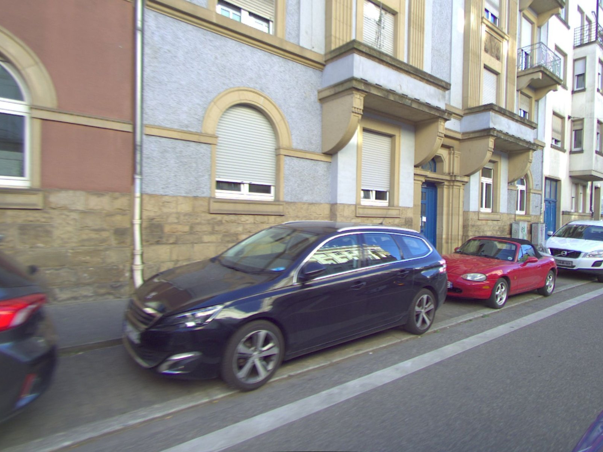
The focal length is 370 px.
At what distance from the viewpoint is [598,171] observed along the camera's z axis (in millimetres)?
19421

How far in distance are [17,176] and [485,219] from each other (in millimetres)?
13419

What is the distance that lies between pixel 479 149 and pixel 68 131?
456 inches

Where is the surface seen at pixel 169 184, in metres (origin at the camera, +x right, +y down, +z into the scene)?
(-2.38, -0.73, 6.85)

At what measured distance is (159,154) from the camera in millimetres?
6705

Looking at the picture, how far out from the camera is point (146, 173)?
6612 mm

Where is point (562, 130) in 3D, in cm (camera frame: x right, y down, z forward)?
(1379, -488, 1912)

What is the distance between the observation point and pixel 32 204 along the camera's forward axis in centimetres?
561

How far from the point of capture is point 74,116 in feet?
19.4

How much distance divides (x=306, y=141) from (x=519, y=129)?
9106mm

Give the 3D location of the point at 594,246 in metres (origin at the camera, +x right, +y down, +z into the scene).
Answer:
(8.08, 0.54, 9.97)

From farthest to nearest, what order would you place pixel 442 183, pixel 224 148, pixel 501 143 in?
pixel 501 143 > pixel 442 183 > pixel 224 148

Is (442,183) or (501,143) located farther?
(501,143)

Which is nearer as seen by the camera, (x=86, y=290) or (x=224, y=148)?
(x=86, y=290)

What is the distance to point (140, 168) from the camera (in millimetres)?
6567

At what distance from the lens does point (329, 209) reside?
30.0 feet

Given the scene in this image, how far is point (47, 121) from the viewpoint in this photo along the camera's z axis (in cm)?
574

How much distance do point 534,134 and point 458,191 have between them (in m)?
4.34

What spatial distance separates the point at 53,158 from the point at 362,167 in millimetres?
6653

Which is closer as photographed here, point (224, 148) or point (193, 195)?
point (193, 195)

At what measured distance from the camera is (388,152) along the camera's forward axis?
10388 millimetres

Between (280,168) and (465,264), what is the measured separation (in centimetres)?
427

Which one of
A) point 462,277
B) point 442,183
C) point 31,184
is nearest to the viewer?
point 31,184
